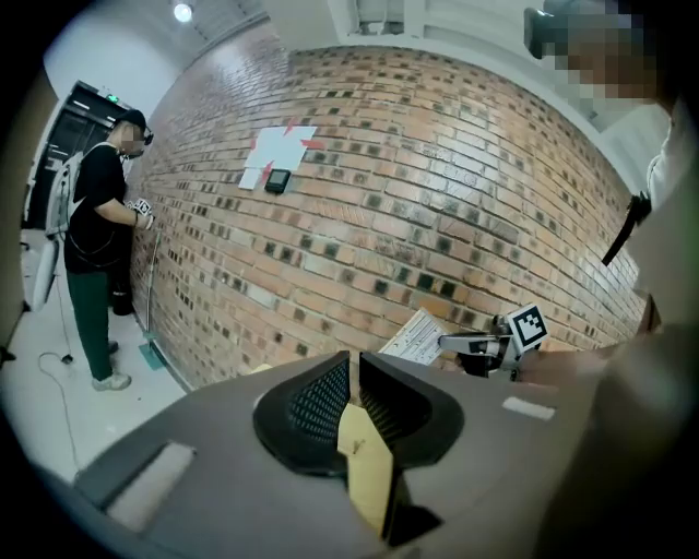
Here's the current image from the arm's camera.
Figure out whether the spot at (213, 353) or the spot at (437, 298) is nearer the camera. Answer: The spot at (437, 298).
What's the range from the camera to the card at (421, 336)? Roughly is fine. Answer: Around 31 cm.
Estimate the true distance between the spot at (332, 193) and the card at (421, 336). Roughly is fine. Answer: Around 49 cm.
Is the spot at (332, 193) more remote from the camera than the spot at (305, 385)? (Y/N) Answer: Y.
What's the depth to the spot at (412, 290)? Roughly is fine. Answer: Around 48 cm.
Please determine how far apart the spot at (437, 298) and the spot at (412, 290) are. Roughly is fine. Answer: Around 8 cm.
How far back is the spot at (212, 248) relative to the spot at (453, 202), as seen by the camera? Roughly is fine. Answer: Around 18 cm.
